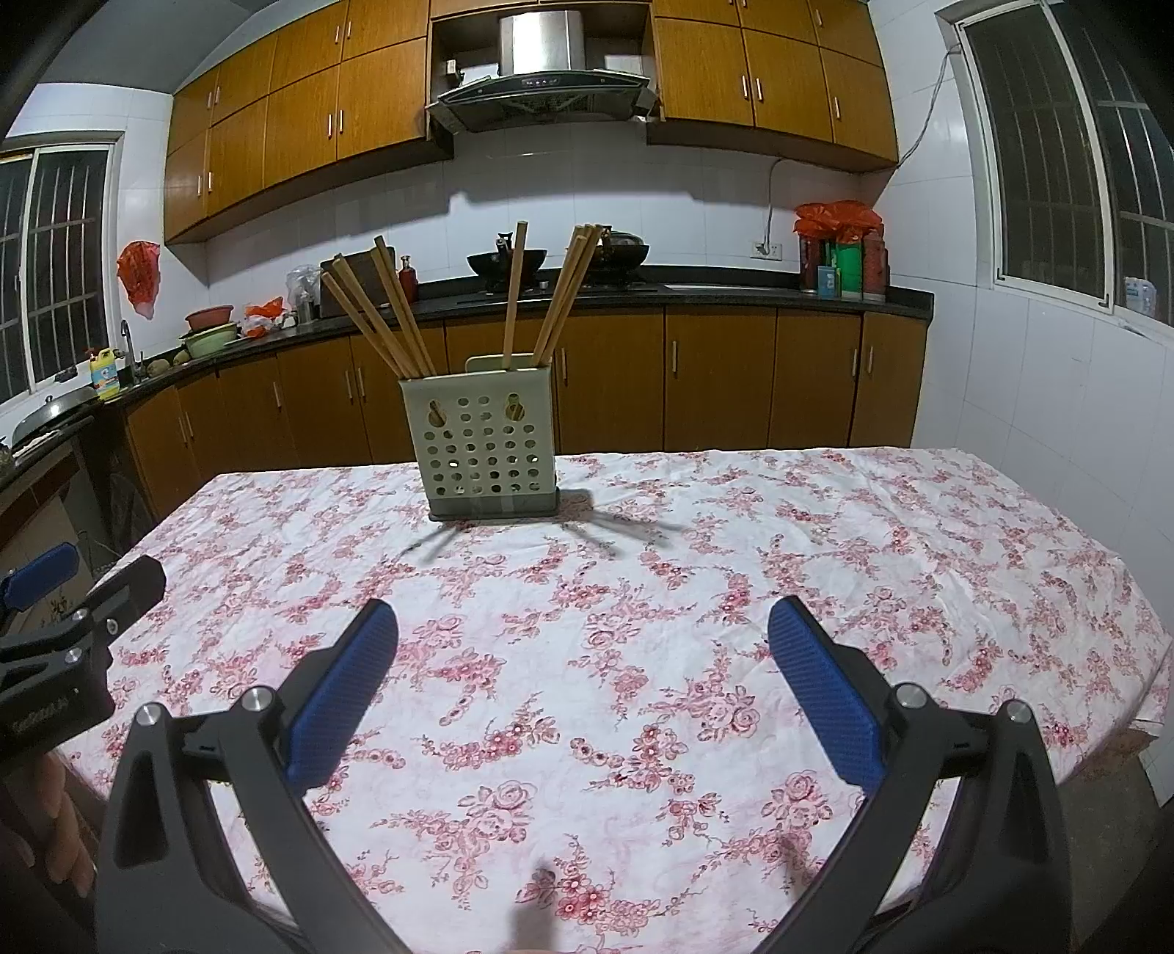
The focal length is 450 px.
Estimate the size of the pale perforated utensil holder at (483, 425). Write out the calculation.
Real size ≈ 15.4 cm
Opposite edges: (473, 357), (484, 517)
Size in pixels = sqrt((484 - 473)^2 + (517 - 357)^2) = 160 px
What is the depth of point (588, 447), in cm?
164.4
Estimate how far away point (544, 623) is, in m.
0.30
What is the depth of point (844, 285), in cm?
165.3
